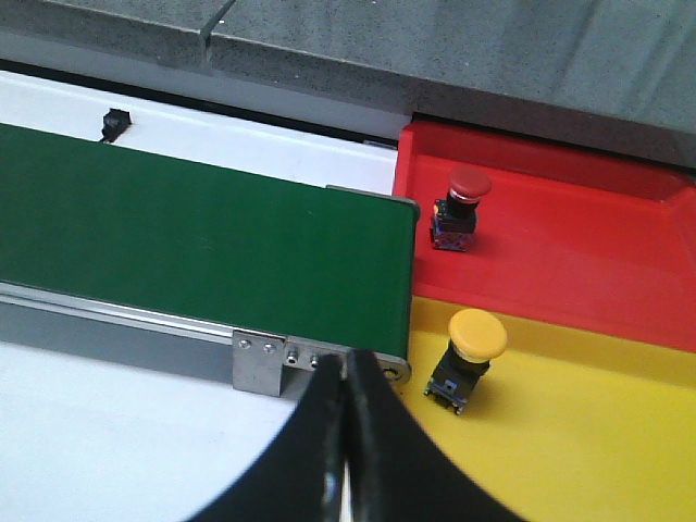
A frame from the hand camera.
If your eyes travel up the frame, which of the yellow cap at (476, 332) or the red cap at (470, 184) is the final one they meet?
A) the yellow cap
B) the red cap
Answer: B
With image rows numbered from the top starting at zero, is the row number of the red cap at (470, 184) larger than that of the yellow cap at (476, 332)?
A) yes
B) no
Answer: B
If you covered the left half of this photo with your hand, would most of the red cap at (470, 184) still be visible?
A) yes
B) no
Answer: A
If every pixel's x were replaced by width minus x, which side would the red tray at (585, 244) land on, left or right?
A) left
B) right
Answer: A
